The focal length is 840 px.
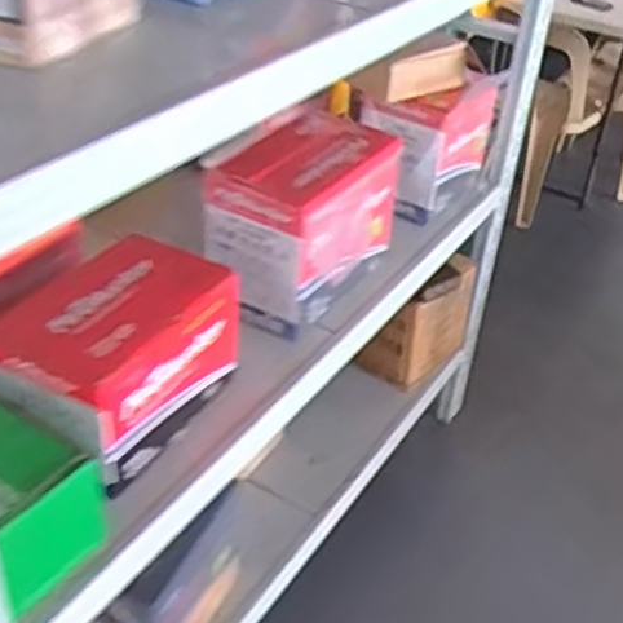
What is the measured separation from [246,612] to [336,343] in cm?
48.5

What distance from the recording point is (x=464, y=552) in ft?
5.946

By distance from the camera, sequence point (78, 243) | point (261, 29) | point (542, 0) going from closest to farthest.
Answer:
point (261, 29) < point (78, 243) < point (542, 0)

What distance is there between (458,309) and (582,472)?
0.508m

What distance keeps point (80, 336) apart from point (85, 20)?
0.368 metres

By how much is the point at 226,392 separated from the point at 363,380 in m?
0.628

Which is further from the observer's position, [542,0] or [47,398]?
[542,0]

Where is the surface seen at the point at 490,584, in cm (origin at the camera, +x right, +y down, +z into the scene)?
(37.6, 57.3, 176.3)

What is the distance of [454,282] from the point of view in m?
1.725

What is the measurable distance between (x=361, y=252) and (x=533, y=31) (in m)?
0.580

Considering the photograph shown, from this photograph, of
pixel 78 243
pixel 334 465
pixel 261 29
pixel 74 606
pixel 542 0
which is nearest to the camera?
pixel 74 606

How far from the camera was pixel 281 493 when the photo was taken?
1632mm

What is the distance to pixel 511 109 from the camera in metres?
1.644

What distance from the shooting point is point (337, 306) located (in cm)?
140.8

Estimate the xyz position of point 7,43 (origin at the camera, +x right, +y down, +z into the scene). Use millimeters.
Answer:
(-290, -256, 815)

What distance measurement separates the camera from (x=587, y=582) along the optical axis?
1747 mm

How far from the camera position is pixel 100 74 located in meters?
0.905

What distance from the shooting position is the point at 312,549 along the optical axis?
1.557 metres

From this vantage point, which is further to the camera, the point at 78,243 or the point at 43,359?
the point at 78,243

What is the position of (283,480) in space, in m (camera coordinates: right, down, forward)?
(-0.053, 0.330, 1.659)

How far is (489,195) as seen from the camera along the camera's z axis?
1705 millimetres

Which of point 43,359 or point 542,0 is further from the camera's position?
point 542,0

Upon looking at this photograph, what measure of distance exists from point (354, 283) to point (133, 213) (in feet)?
1.232
